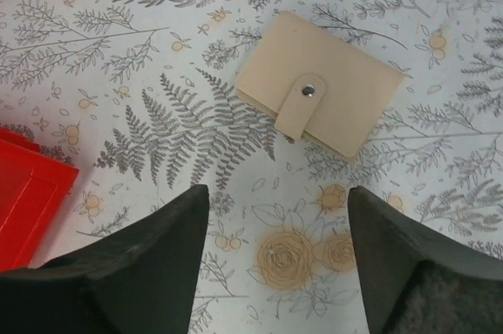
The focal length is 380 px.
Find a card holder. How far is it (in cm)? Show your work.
Position in the image: (313, 83)
Opposite edges: (251, 52), (376, 121)
Size in pixels = sqrt((376 - 251)**2 + (121 - 52)**2) = 143 px
True size ~ 10.5 cm
Distance from the camera = focal length * true size / size in pixels = 380 * 10.5 / 143 = 27.9 cm
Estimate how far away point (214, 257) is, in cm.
27.6
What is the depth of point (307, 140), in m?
0.287
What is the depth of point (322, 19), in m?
0.304
